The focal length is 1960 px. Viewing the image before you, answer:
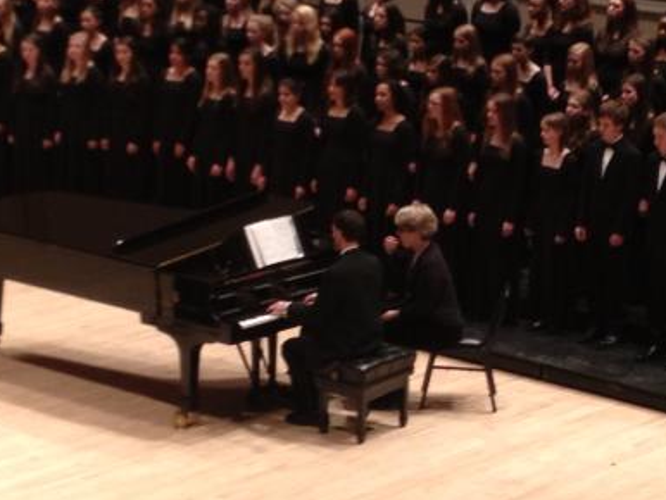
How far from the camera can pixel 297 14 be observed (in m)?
12.9

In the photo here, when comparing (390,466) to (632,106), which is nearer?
(390,466)

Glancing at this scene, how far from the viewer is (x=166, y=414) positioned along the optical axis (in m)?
10.1

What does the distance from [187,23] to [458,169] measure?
310 centimetres

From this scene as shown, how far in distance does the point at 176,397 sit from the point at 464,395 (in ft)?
5.00

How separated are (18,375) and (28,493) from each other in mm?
1761

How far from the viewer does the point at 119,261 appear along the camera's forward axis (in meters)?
9.70

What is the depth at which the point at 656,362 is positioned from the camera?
10707 mm

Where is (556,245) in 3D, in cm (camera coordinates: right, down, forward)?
(127, -2, 1104)

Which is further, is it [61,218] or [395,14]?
[395,14]

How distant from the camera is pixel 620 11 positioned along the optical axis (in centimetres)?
1242

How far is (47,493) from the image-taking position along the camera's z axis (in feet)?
29.6

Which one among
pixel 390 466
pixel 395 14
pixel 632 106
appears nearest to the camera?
pixel 390 466

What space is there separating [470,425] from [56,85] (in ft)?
15.9

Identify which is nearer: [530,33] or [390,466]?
[390,466]

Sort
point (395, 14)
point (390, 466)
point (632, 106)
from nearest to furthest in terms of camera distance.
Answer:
point (390, 466) → point (632, 106) → point (395, 14)

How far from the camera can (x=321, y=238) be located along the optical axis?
11.6 meters

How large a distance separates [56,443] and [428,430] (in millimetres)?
1844

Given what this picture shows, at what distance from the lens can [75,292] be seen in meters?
9.98

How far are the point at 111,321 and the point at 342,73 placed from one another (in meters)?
2.03

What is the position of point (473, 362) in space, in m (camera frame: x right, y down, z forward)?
(0.78, 0.62, 10.80)

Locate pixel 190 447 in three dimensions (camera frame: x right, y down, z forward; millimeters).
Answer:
(-691, 961, 9611)

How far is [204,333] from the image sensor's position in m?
9.61
